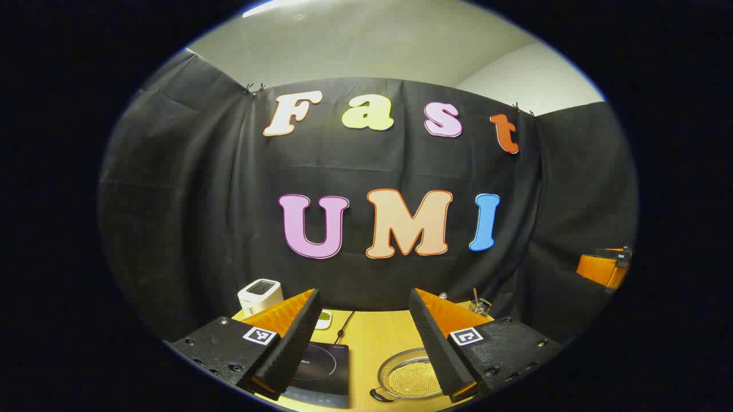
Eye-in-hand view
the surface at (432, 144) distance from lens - 71.5 centimeters
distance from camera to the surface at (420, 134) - 71.7 centimeters
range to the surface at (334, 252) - 71.2 centimeters
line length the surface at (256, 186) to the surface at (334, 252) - 49.1 centimeters
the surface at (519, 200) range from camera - 63.4 centimeters
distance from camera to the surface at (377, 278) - 71.2 centimeters
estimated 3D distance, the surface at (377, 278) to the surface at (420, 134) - 72.3 centimeters
